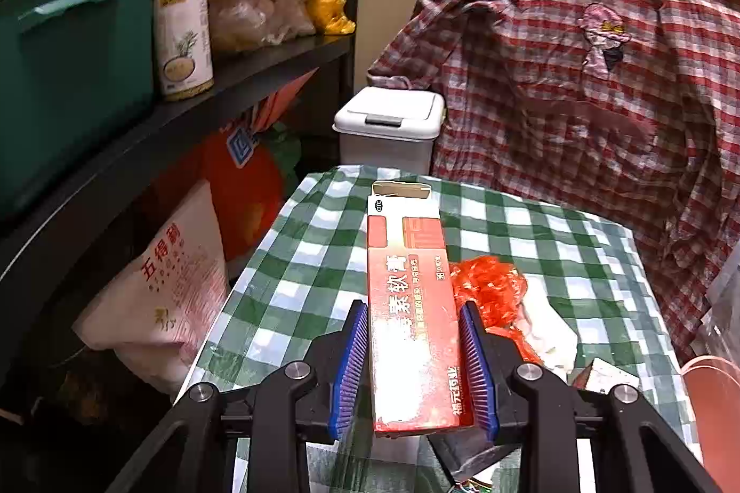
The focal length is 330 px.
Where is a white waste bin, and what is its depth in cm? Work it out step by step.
Location: (386, 128)
Endpoints: (334, 120), (438, 134)
Size in the image = sqrt((438 - 334)^2 + (134 - 120)^2) = 105 px
Real size: about 18.9 cm
Distance from the camera = focal length * real size / size in the image = 330 * 18.9 / 105 = 59.4 cm
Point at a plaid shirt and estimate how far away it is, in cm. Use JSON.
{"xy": [620, 89], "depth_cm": 51.6}
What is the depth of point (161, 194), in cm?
30.8
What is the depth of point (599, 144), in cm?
58.9
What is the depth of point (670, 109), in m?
0.454
